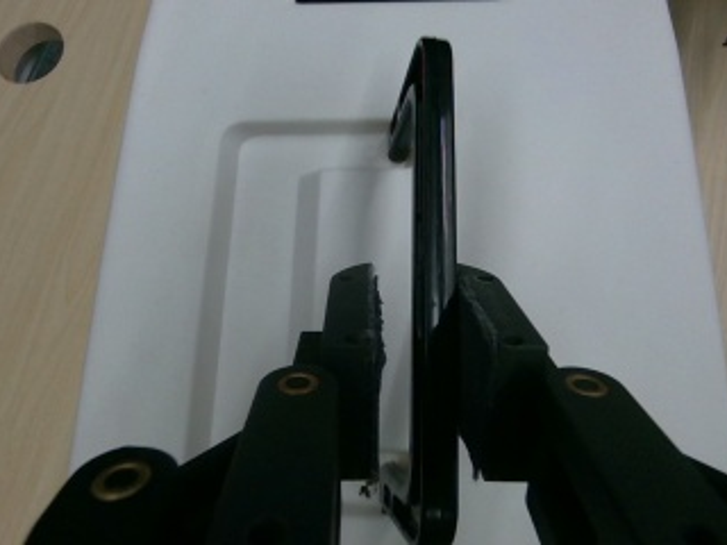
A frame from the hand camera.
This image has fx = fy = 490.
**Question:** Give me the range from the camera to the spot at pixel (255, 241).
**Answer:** 162 mm

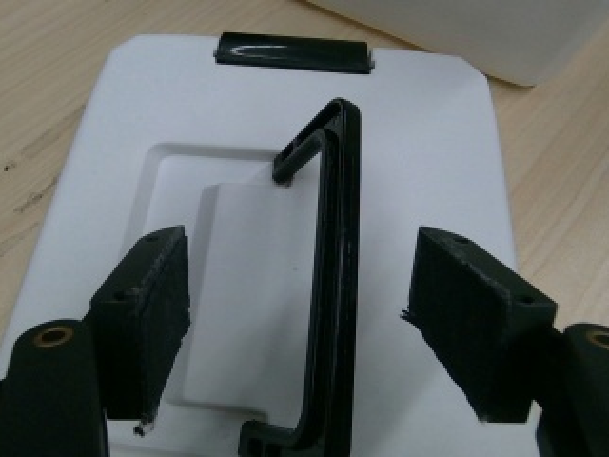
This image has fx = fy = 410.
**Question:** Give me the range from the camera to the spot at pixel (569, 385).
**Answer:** 63 mm

